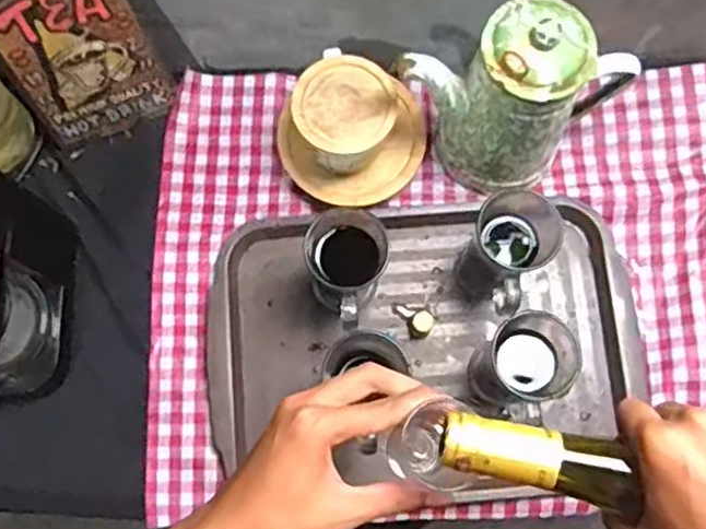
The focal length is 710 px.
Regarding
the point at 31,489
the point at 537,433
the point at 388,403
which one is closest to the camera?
the point at 537,433

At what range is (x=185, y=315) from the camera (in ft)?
2.46

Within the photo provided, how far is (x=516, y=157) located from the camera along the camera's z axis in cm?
71.0

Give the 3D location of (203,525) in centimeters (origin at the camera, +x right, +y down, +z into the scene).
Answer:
(-7.8, 13.7, 36.3)

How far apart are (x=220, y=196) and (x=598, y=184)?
1.366ft

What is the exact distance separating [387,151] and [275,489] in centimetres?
47.5

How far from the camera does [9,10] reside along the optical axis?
0.65 metres

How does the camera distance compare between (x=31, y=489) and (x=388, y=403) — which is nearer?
(x=388, y=403)

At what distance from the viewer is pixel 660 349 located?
0.73m

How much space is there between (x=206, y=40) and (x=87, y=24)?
13.5 centimetres

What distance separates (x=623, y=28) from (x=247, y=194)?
0.44 meters

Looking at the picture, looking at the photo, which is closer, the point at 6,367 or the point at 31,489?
the point at 6,367

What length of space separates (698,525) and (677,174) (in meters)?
0.55

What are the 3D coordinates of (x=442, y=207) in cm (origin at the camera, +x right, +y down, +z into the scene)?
(9.9, -6.2, 78.6)

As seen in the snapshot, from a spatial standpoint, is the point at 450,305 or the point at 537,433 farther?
the point at 450,305

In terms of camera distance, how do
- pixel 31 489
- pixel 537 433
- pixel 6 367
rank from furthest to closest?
pixel 31 489, pixel 6 367, pixel 537 433

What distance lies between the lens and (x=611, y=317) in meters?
0.75

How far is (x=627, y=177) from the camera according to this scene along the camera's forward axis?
78.3cm

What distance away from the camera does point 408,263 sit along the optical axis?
30.28 inches

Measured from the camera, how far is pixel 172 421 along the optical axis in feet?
2.35

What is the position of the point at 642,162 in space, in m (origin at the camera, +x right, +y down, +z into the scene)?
(0.318, -0.111, 0.784)

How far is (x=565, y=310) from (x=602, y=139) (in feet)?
0.67

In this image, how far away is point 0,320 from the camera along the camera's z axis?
605 millimetres
